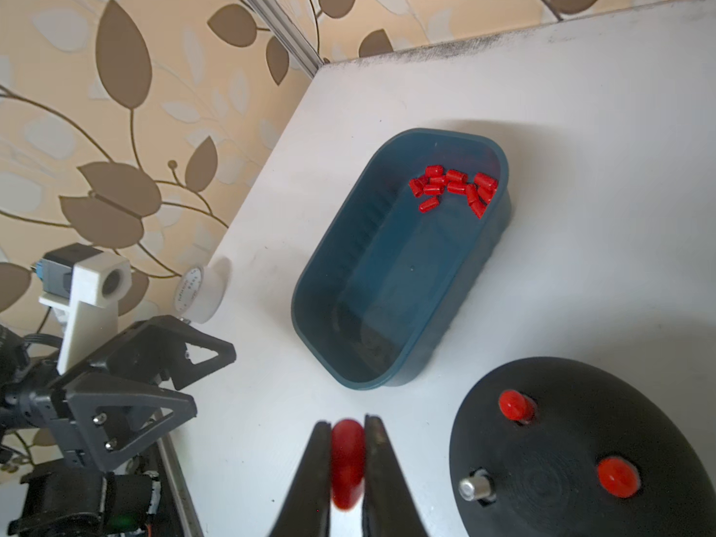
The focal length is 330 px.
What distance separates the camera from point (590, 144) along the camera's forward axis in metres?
0.310

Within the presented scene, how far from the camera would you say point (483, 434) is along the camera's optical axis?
6.90 inches

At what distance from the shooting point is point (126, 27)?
0.529 meters

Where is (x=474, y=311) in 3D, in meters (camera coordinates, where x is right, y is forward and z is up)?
(0.109, 0.316, -0.038)

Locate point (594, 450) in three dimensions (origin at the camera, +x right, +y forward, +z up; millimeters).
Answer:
(100, 146, -72)

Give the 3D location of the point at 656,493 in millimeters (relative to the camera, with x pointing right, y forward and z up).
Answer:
(115, 136, -82)

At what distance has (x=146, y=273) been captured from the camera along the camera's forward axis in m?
0.666

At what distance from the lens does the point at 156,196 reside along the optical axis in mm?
637

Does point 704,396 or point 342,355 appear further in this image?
point 342,355

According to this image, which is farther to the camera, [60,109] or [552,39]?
[60,109]

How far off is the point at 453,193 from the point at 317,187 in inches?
9.90

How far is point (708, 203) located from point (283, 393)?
1.427 feet

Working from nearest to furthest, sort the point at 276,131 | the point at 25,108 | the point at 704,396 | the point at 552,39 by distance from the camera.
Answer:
the point at 704,396 < the point at 552,39 < the point at 25,108 < the point at 276,131

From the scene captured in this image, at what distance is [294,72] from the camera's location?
0.746 metres

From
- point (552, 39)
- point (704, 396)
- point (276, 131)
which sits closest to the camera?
point (704, 396)

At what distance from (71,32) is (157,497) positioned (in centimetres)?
68.4

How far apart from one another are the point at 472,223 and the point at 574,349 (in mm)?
142

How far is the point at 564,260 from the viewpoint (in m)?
0.287

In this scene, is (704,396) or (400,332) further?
(400,332)

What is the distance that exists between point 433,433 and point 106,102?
69.7cm

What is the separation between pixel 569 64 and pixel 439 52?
196mm

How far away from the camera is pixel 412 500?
72 mm

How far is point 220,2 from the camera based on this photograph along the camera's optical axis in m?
0.608
